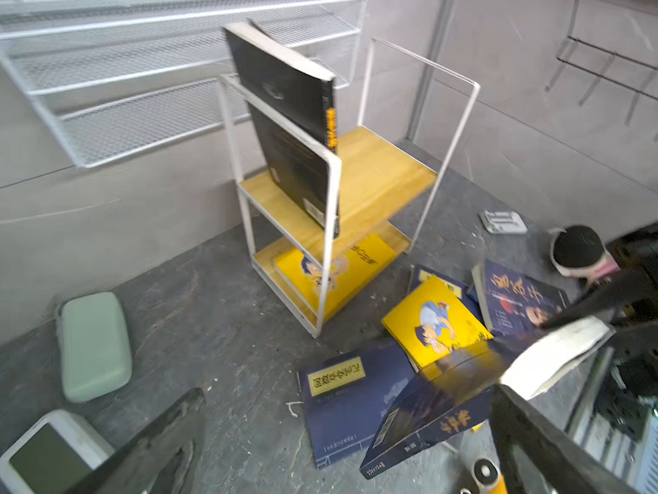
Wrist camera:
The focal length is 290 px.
### Please report the distance between the fingertips and the black book at (290, 115). A rough figure will do.
I'd put it at 10 inches.

